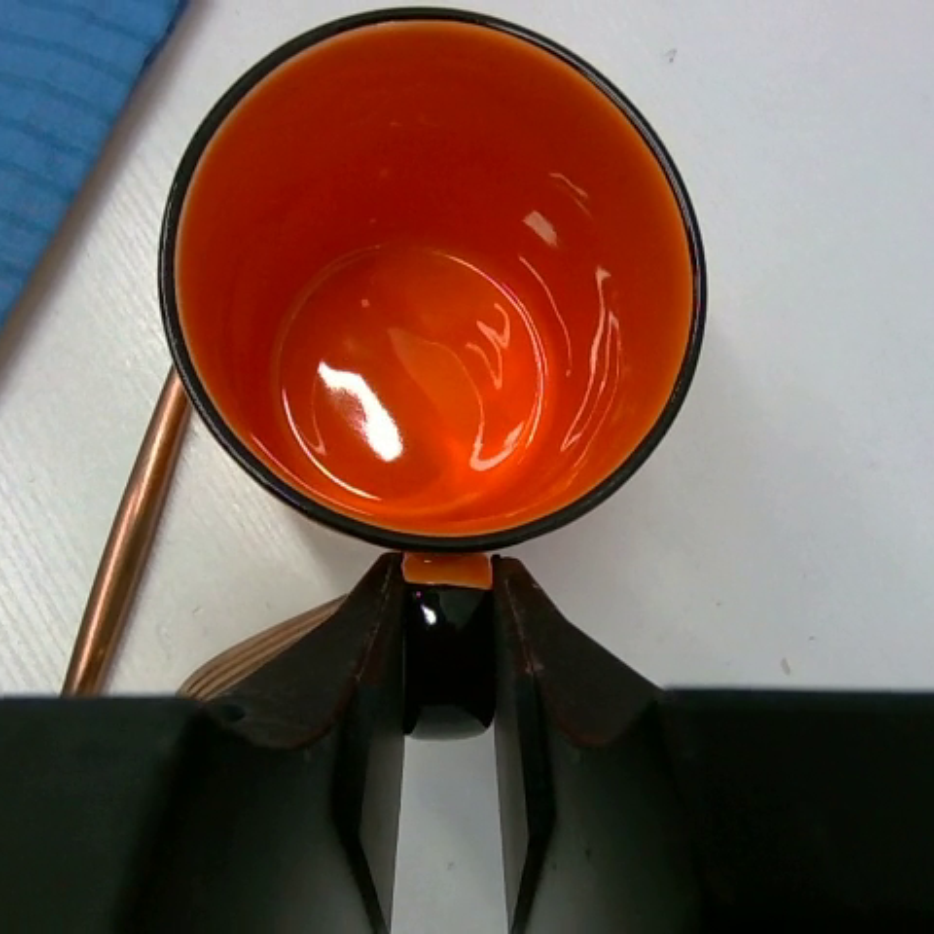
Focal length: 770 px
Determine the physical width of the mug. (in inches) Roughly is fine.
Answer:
~3 inches.
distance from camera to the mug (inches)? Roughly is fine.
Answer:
~7 inches.
